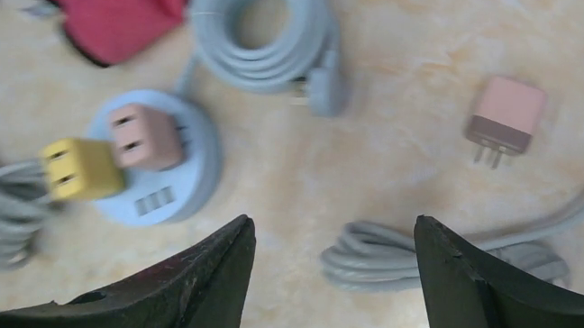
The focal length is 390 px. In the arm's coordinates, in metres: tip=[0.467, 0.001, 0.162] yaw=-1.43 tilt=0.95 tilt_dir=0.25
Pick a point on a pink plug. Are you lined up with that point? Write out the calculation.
Pink plug: pixel (502, 125)
Spot straight below the gripper: (371, 210)
Gap right in the picture ~ 0.092 m
Gap up in the picture ~ 0.059 m
Picture right, in the arm's axes = (cos(yaw), sin(yaw)) = (cos(-1.43), sin(-1.43)) = (0.140, -0.990)
Picture up, in the arm's axes = (-sin(yaw), cos(yaw)) = (0.990, 0.140)
Move = gap right * picture right + gap up * picture up = 0.092 * (0.140, -0.990) + 0.059 * (0.990, 0.140) = (0.071, -0.083) m
New position = tip + move = (0.467, 0.001) + (0.071, -0.083) = (0.538, -0.082) m
Length of the move = sqrt(0.071**2 + (-0.083)**2) = 0.109 m
Lined up (within 0.02 m)? 0.109 >= 0.02, so no
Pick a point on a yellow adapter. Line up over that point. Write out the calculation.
Yellow adapter: pixel (85, 177)
Spot straight below the gripper: (371, 210)
Gap right in the picture ~ -0.190 m
Gap up in the picture ~ 0.023 m
Picture right, in the arm's axes = (cos(yaw), sin(yaw)) = (cos(-1.43), sin(-1.43)) = (0.140, -0.990)
Picture up, in the arm's axes = (-sin(yaw), cos(yaw)) = (0.990, 0.140)
Move = gap right * picture right + gap up * picture up = -0.190 * (0.140, -0.990) + 0.023 * (0.990, 0.140) = (-0.004, 0.191) m
New position = tip + move = (0.467, 0.001) + (-0.004, 0.191) = (0.463, 0.192) m
Length of the move = sqrt((-0.004)**2 + 0.191**2) = 0.191 m
Lined up already (within 0.02 m)? 0.191 >= 0.02, so no
